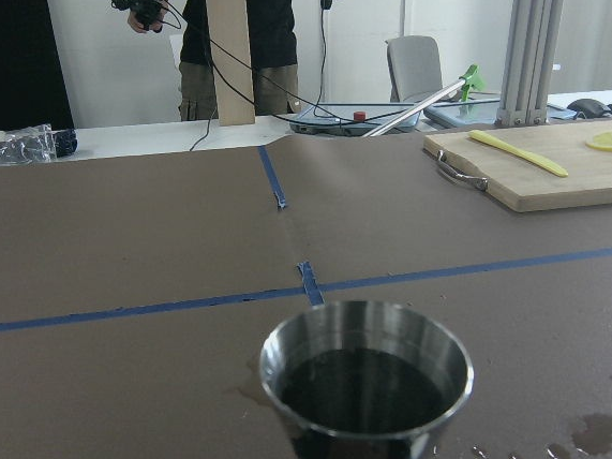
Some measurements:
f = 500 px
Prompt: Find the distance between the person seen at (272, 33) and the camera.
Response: Around 158.4 centimetres.

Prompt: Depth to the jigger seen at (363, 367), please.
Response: Approximately 14.2 centimetres.

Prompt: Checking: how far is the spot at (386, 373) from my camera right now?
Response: 14.0 centimetres, roughly.

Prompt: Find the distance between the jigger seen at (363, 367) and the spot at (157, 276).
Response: Just about 28.1 centimetres.

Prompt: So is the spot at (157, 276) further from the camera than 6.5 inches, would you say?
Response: Yes

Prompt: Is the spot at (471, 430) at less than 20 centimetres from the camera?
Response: No

